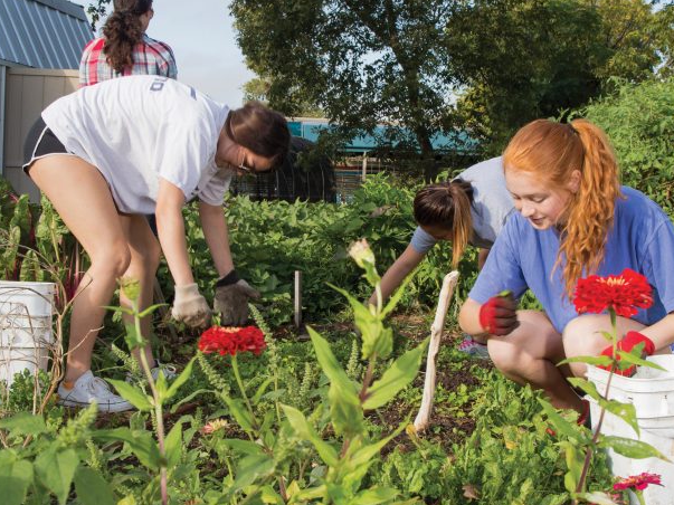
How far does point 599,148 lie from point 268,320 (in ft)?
7.12

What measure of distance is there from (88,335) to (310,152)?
1282 cm

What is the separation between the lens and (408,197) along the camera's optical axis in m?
5.27

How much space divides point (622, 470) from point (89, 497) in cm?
149

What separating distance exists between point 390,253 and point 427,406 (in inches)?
99.3

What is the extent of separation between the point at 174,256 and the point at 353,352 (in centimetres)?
101

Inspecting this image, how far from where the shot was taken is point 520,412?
2848 mm

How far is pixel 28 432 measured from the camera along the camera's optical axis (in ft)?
3.47

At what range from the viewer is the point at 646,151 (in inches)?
158

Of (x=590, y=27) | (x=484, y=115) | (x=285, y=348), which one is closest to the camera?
(x=285, y=348)

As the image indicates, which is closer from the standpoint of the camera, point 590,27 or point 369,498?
point 369,498

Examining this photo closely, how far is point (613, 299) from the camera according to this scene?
5.23 feet

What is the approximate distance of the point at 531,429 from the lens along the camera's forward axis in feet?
8.72

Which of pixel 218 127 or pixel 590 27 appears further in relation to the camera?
pixel 590 27

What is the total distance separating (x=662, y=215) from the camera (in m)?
2.45

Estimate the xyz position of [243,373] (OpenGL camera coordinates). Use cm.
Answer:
(-37, -47, -352)

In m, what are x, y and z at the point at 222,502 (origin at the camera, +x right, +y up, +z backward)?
(-0.18, -0.41, -1.47)

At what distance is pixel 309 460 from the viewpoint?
2.14 m

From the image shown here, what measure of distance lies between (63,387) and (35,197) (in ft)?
19.5

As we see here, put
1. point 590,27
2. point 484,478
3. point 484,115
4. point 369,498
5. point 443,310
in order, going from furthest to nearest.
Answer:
point 590,27 → point 484,115 → point 443,310 → point 484,478 → point 369,498

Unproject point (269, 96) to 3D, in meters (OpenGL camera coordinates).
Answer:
(-1.21, 2.81, -16.09)

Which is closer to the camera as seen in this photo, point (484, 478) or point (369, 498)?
point (369, 498)

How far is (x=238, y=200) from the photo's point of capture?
18.3 ft
